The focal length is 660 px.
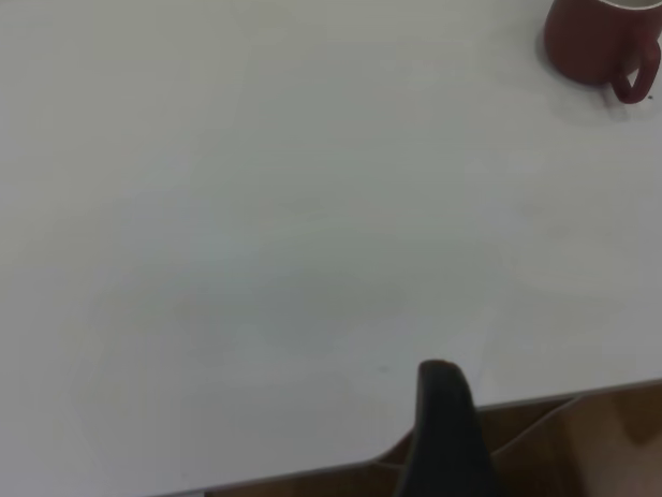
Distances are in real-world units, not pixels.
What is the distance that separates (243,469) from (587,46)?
43.6 centimetres

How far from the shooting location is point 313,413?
47.1 cm

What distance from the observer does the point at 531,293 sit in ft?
1.68

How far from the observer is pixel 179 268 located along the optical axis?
0.52 metres

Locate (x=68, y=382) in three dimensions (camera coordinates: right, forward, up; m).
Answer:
(-0.191, 0.483, -0.098)

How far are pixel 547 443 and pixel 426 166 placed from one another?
928 mm

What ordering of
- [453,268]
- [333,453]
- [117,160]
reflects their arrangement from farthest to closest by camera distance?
[117,160] → [453,268] → [333,453]

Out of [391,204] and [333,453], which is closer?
[333,453]

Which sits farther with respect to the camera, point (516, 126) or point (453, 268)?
point (516, 126)

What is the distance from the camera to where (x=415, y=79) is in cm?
60.2

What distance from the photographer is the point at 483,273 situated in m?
0.52

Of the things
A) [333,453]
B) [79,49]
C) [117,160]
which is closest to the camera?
[333,453]

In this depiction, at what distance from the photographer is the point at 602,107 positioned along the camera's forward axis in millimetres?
587

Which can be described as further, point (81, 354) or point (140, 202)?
point (140, 202)

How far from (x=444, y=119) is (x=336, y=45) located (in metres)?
0.13

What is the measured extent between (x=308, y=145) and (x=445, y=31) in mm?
181

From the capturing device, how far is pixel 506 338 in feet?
1.62

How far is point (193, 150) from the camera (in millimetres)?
570

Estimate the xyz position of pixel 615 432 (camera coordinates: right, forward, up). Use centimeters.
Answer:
(56.1, 130.3, -36.3)

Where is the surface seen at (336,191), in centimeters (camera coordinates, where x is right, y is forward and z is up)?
(0.5, 55.2, 4.8)

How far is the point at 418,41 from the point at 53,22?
1.140 feet

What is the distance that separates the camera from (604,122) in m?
0.58

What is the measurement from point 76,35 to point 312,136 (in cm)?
25.0
